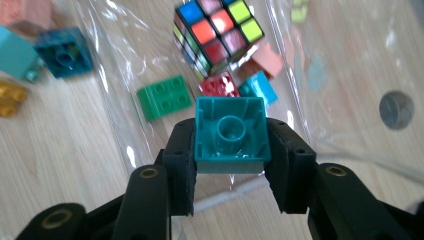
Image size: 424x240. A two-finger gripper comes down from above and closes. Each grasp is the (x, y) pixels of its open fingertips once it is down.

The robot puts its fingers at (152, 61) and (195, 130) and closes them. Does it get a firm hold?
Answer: Yes

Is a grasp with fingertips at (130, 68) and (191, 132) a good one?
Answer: Yes

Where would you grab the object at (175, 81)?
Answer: [[155, 75], [173, 125]]

